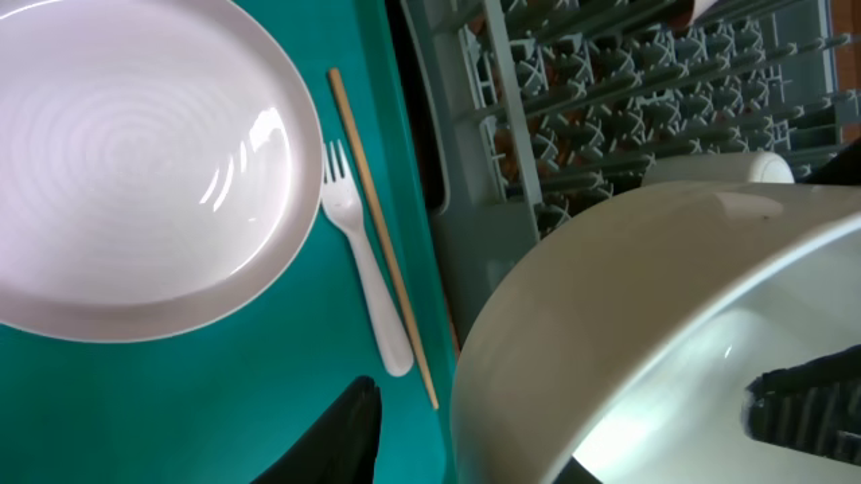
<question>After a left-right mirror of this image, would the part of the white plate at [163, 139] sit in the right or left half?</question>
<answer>right</answer>
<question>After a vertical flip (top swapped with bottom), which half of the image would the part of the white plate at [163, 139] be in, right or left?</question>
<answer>left</answer>
